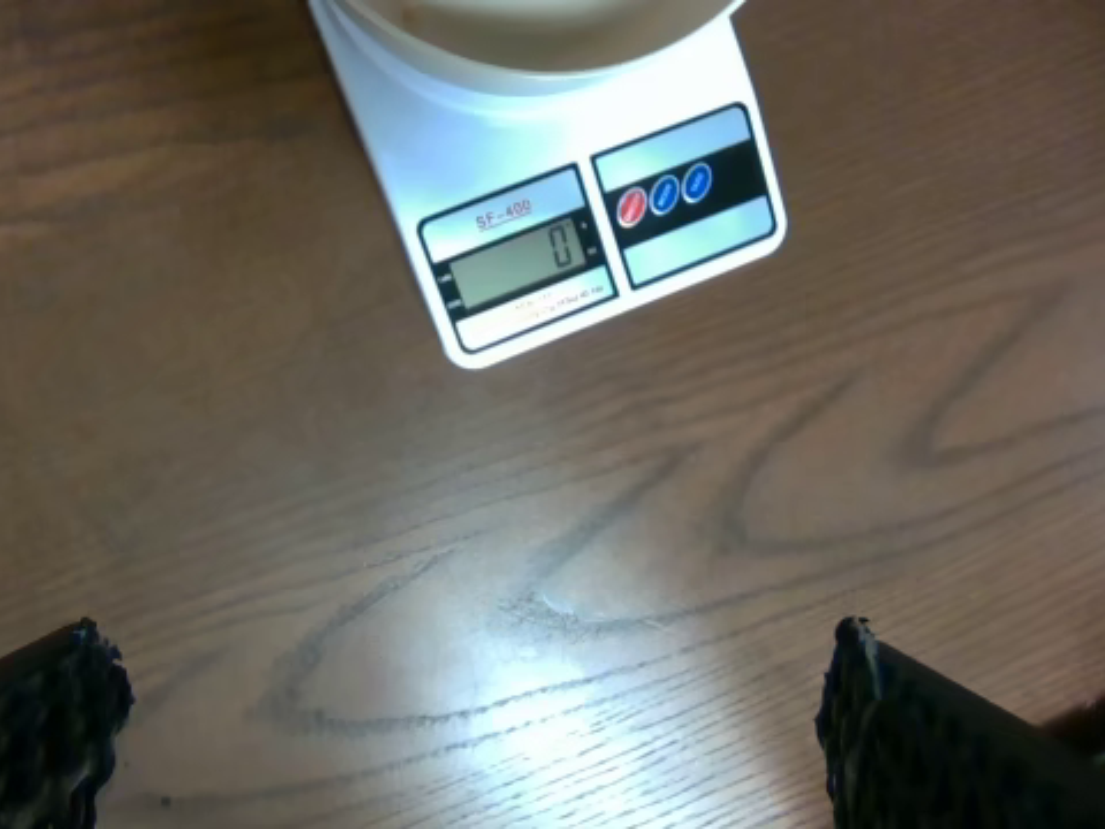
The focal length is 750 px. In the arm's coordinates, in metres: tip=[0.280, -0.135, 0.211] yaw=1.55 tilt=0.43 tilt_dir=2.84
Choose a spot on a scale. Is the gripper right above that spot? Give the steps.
Scale: at (583, 196)
Where the gripper would land: (410, 473)
Gap right in the image ≈ 0.065 m
Gap up in the image ≈ 0.110 m
Image right, in the arm's axes = (cos(yaw), sin(yaw)) = (cos(1.55), sin(1.55)) = (0.021, 1.000)
Image up, in the arm's axes = (-sin(yaw), cos(yaw)) = (-1.000, 0.021)
Move = gap right × image right + gap up × image up = 0.065 × (0.021, 1.000) + 0.110 × (-1.000, 0.021) = (-0.109, 0.067) m
Goal = tip + move = (0.280, -0.135) + (-0.109, 0.067) = (0.171, -0.068) m
Length of the move = √((-0.109)² + 0.067²) = 0.128 m
Lined up (within 0.02 m)? 0.128 ≥ 0.02, so no
